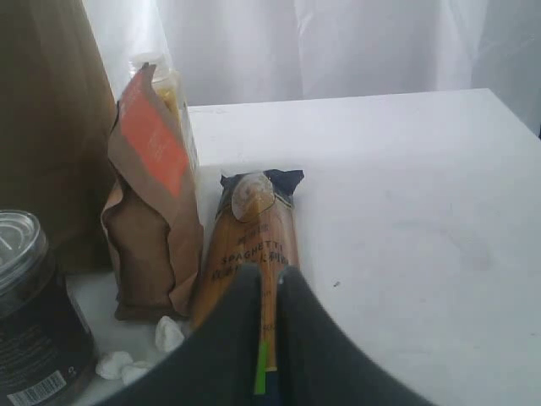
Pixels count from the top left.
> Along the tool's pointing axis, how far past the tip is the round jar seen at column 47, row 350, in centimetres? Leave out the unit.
10.5
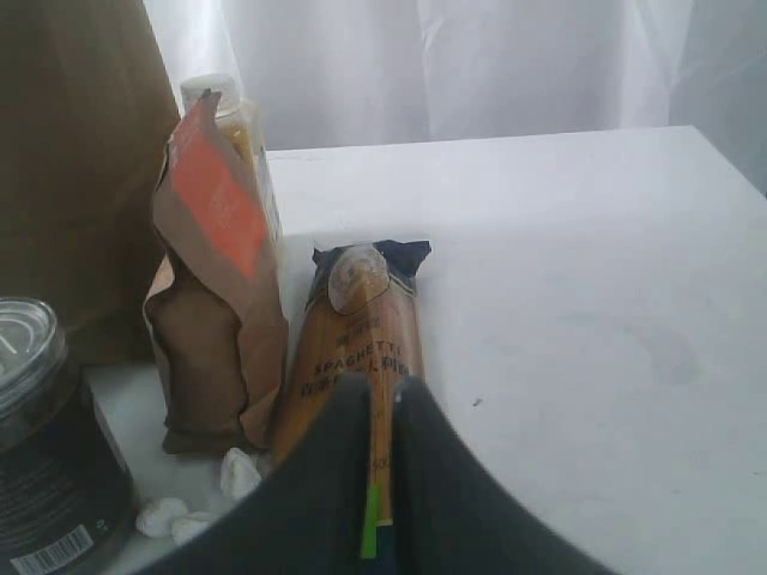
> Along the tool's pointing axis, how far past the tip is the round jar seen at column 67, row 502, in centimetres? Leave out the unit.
10.5
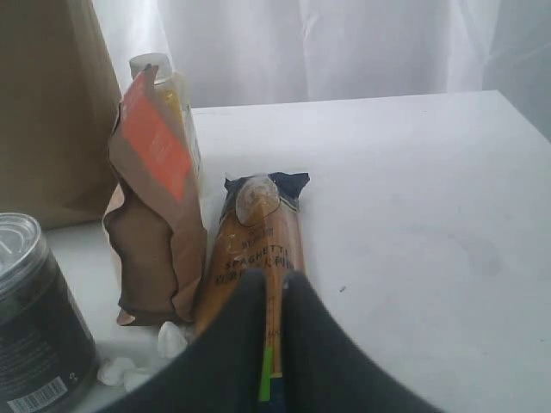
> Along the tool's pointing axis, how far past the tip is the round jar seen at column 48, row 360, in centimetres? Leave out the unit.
10.5
